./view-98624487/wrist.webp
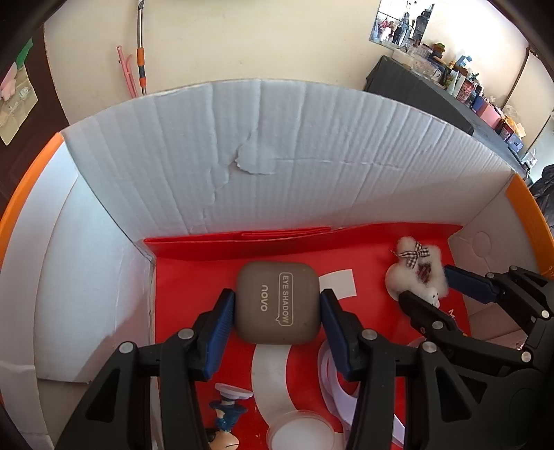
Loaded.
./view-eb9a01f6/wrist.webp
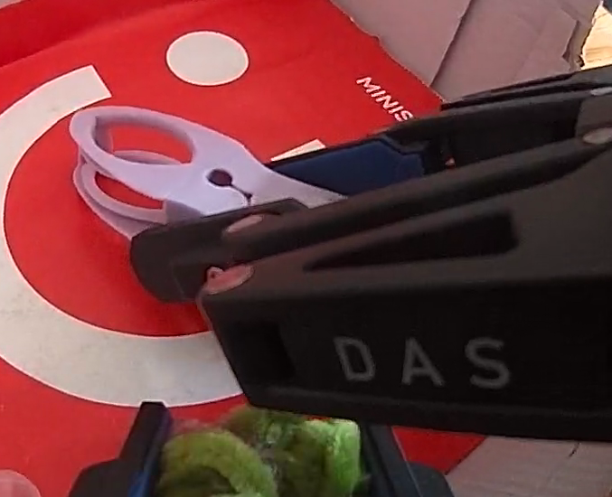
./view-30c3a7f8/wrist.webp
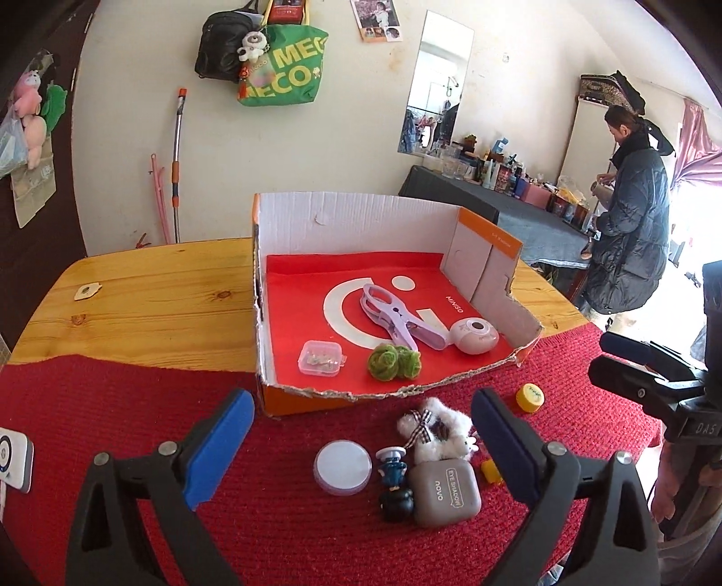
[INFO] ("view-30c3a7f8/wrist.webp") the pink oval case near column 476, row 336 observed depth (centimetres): 25.9
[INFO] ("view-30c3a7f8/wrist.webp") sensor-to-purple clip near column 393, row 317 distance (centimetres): 27.7
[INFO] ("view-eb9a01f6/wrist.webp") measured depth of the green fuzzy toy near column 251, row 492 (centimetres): 8.5
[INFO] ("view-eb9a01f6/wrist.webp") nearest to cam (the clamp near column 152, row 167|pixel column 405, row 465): pixel column 405, row 465
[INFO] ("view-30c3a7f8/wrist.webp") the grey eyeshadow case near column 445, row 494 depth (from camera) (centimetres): 14.6
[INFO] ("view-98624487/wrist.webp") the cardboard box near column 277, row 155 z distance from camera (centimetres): 8.2
